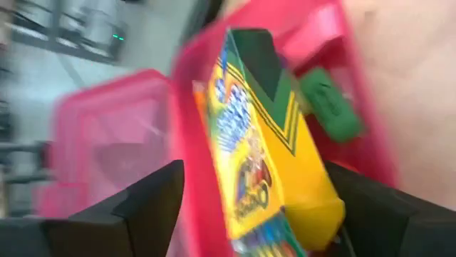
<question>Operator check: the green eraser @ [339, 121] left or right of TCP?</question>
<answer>right</answer>
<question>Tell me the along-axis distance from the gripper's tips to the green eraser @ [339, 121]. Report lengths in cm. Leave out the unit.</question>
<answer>3.9</answer>
